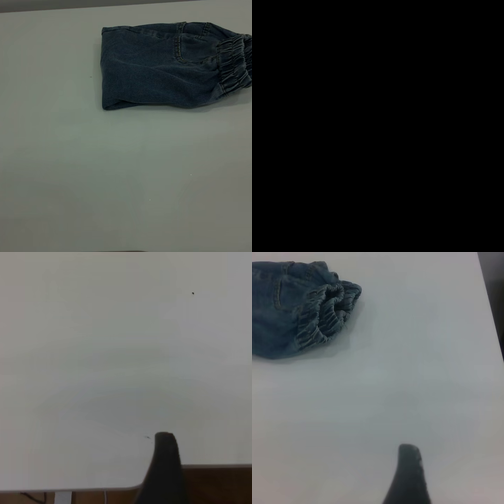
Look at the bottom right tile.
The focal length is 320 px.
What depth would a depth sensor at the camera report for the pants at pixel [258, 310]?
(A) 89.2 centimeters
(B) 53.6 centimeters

B

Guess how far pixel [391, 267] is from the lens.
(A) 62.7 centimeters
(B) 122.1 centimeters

A

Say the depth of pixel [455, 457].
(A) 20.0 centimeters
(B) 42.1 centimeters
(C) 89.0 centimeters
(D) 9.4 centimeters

B

